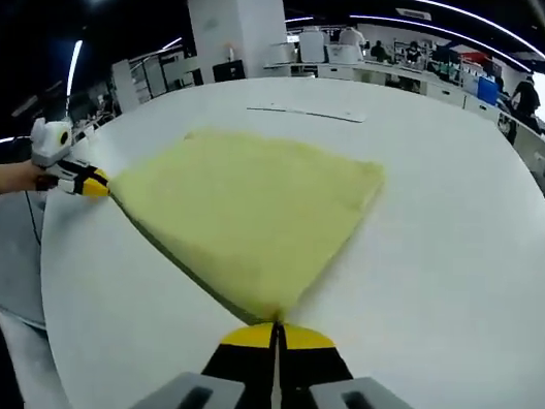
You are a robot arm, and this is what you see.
- est. distance the garment located at (x=249, y=210) to pixel (x=333, y=249): 3.5 in.
- pixel (x=239, y=348) depth (from camera): 3.0 in.
- the garment located at (x=249, y=210) depth beyond pixel (x=333, y=249): 1.9 in.
